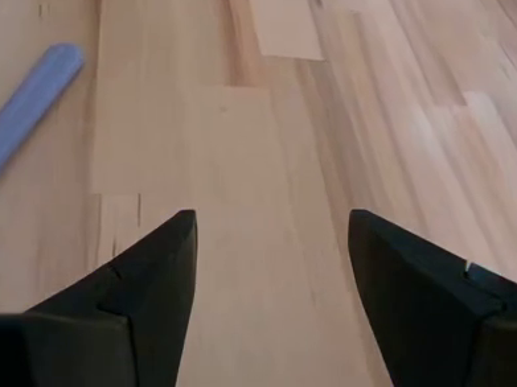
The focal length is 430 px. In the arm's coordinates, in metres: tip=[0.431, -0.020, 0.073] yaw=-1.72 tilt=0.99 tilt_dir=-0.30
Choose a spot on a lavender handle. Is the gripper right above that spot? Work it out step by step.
Lavender handle: pixel (17, 116)
Going straight down, the gripper lands at: (219, 308)
Offset right in the picture: about -0.096 m
Offset up in the picture: about 0.075 m
Picture right, in the arm's axes = (cos(yaw), sin(yaw)) = (cos(-1.72), sin(-1.72)) = (-0.149, -0.989)
Picture up, in the arm's axes = (-sin(yaw), cos(yaw)) = (0.989, -0.149)
Move = offset right * picture right + offset up * picture up = -0.096 * (-0.149, -0.989) + 0.075 * (0.989, -0.149) = (0.088, 0.084) m
Target = tip + move = (0.431, -0.020) + (0.088, 0.084) = (0.519, 0.064) m
Length of the move = sqrt(0.088^2 + 0.084^2) = 0.122 m
Lined up (within 0.02 m)? 0.122 >= 0.02, so no
